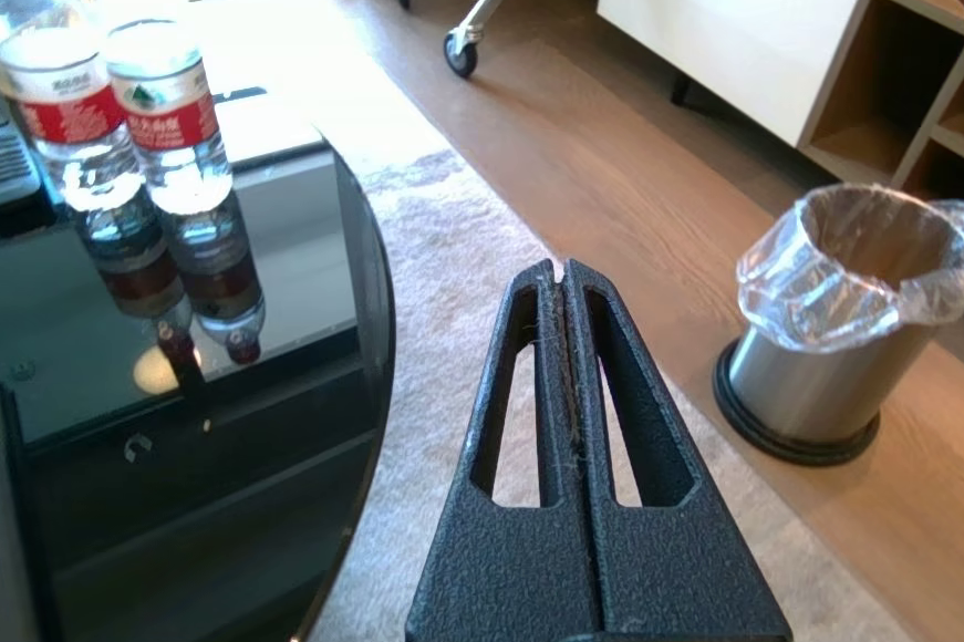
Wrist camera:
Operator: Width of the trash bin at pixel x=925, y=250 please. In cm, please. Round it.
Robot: around 23 centimeters
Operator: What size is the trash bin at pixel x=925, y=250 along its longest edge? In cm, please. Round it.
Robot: around 37 centimeters
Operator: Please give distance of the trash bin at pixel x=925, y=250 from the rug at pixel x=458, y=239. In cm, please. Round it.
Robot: around 69 centimeters
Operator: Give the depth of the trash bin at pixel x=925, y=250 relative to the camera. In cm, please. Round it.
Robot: around 87 centimeters
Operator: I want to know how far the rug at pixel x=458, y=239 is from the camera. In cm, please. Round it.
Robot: around 124 centimeters
